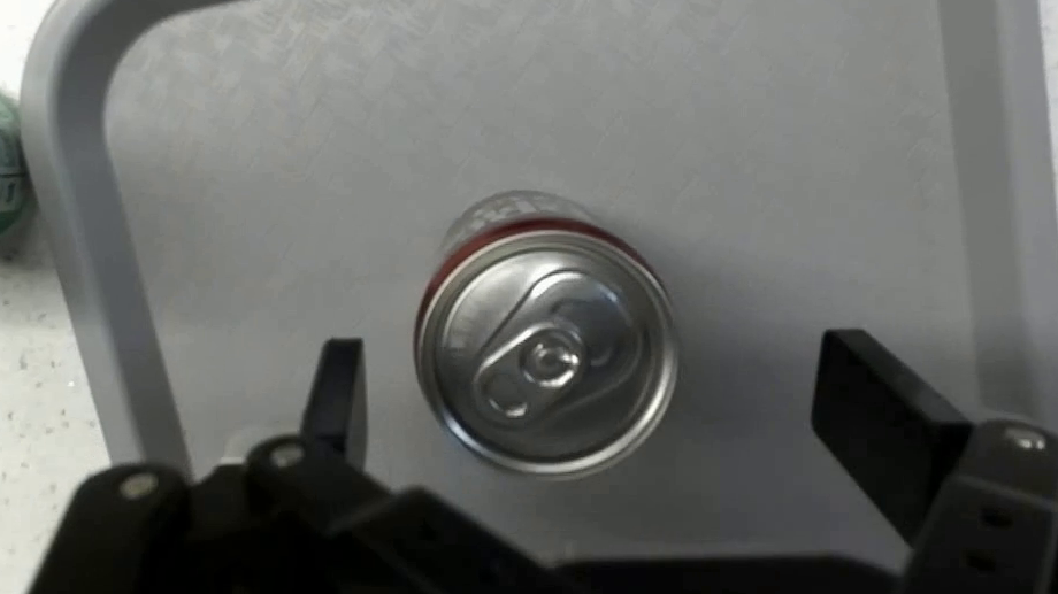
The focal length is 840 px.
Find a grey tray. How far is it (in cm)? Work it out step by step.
Pixel: (734, 60)
Opposite edges: (46, 216), (1055, 216)
Span in the image = 1055 - 46 = 1009 px
Real span ~ 30.9 cm
Depth = focal length * real span / span in the image = 840 * 30.9 / 1009 = 25.7 cm
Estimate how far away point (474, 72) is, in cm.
26.7
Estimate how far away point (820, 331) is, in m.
0.276
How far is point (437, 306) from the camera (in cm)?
17.5
